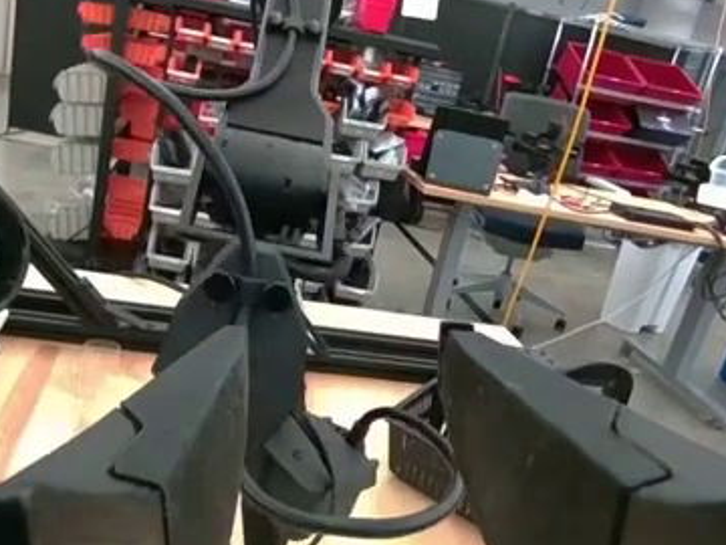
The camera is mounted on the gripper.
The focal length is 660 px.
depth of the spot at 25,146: 382 cm
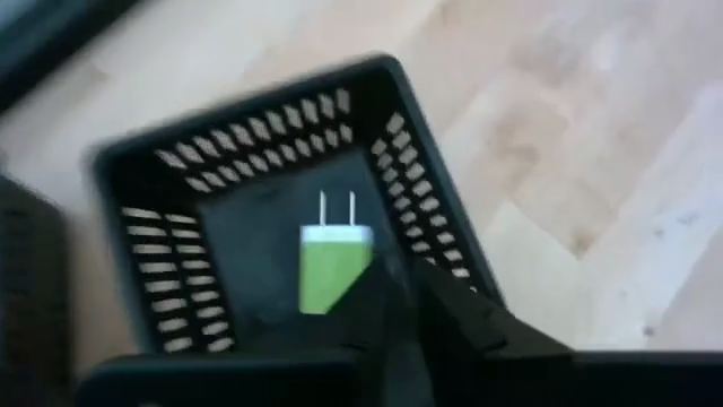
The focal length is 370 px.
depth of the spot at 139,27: 18 cm
